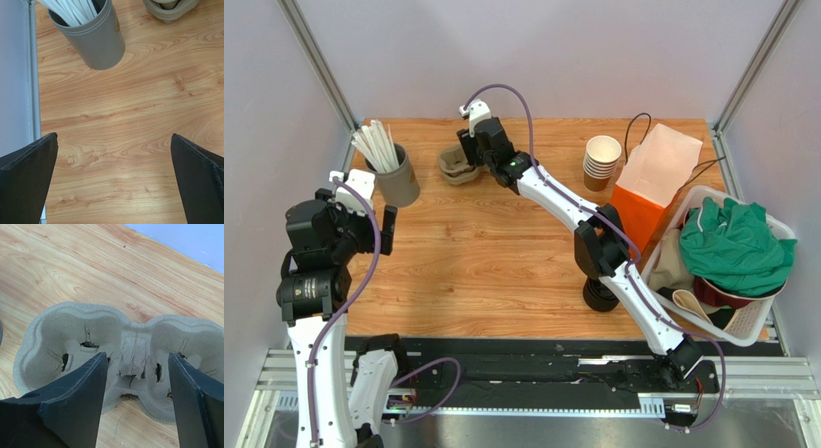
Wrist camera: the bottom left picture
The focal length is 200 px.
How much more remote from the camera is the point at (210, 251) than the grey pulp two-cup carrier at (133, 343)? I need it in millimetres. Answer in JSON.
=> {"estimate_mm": 88}
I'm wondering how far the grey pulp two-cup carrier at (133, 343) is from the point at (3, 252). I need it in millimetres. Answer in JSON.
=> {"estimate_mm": 279}
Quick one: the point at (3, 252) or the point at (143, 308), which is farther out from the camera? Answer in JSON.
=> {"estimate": "point at (3, 252)"}
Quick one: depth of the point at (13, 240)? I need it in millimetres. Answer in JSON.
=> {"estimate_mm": 348}
